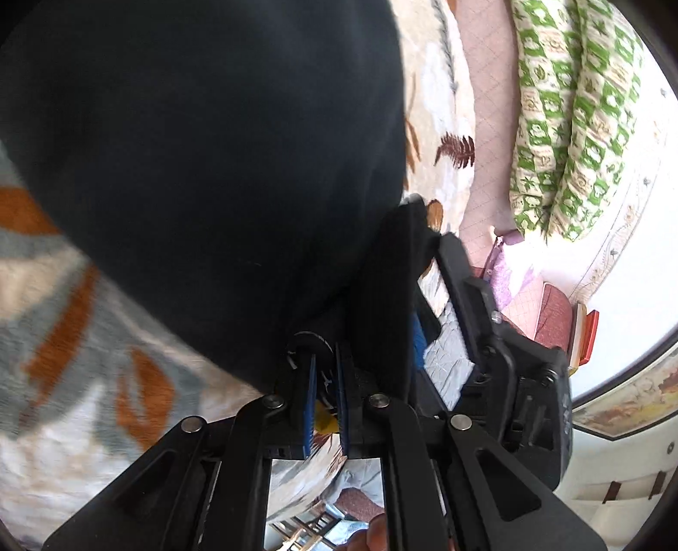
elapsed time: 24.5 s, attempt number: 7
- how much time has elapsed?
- 24.5 s
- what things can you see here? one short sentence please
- there's a black gripper, a black piece of fabric, a leaf-patterned cover, some green and white patterned cushions or bedding, and a framed picture on the wall.
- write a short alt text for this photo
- a wrist camera view of a robotic gripper at the edge of some dark fabric on a leafy-print cover.
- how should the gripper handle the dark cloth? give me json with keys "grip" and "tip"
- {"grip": "pinch a single edge or fold gently", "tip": "lift slowly so it doesn't drag the cover underneath along with it"}
- how far away is the point at pixel [510, 277] from the camera in this shot
- 56.8 centimetres.
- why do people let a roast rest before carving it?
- resting lets the juices settle so less runs out when you slice it.
